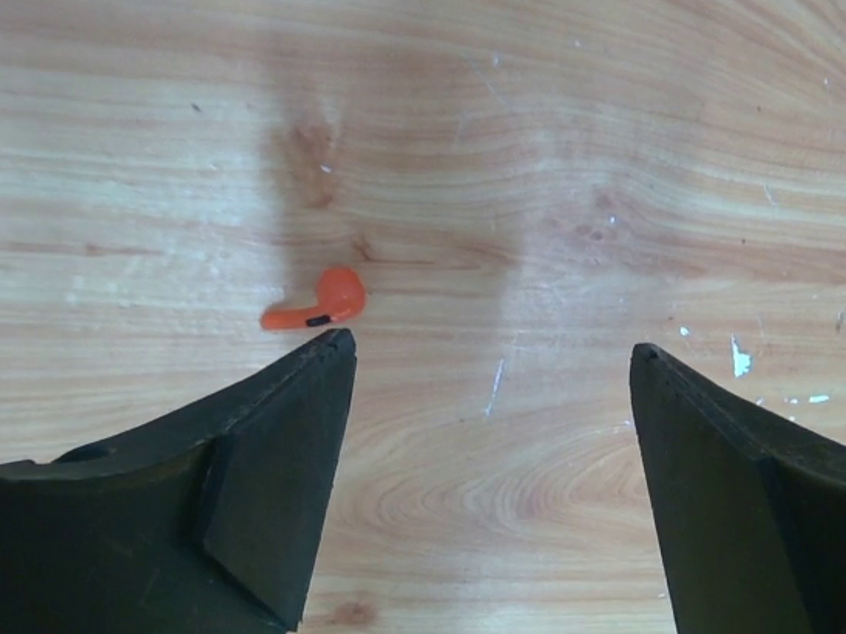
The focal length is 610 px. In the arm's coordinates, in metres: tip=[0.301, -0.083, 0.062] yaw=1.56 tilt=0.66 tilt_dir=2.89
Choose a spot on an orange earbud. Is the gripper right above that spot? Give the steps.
Orange earbud: at (338, 286)
Going straight down, the gripper lands at: (462, 296)
Error right in the image ≈ -0.039 m
Error up in the image ≈ 0.006 m
Image right, in the arm's axes = (cos(yaw), sin(yaw)) = (cos(1.56), sin(1.56)) = (0.011, 1.000)
Image up, in the arm's axes = (-sin(yaw), cos(yaw)) = (-1.000, 0.011)
Move = error right × image right + error up × image up = -0.039 × (0.011, 1.000) + 0.006 × (-1.000, 0.011) = (-0.006, -0.039) m
Goal = tip + move = (0.301, -0.083) + (-0.006, -0.039) = (0.295, -0.122) m
Length of the move = √((-0.006)² + (-0.039)²) = 0.039 m
Lined up (within 0.02 m)? 0.039 ≥ 0.02, so no
